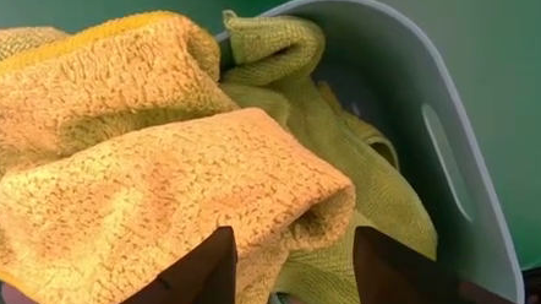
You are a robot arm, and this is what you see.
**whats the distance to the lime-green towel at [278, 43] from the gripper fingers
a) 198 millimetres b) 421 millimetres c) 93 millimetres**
c) 93 millimetres

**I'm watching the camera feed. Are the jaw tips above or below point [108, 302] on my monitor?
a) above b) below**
a) above

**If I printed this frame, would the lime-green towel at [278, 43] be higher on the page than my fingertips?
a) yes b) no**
a) yes

